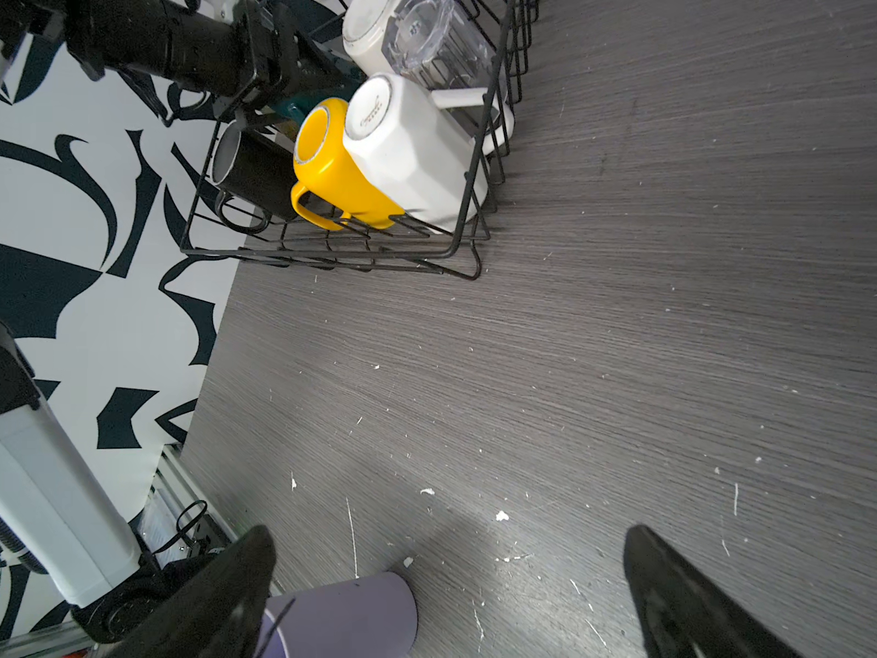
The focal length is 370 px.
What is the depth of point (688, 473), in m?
0.230
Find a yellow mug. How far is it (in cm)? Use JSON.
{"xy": [329, 174], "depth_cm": 31.4}
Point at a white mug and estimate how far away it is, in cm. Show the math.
Location: (410, 147)
Endpoints: (343, 132), (470, 160)
Span in the image = √((470 − 343)² + (160 − 132)²) = 130 px
Actual span ≈ 9.5 cm
Depth = focal length × actual span ÷ span in the image = 370 × 9.5 ÷ 130 = 27.0 cm
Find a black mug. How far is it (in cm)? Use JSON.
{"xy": [252, 174], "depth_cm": 42.4}
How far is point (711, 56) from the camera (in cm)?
27.2
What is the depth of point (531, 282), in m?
0.319
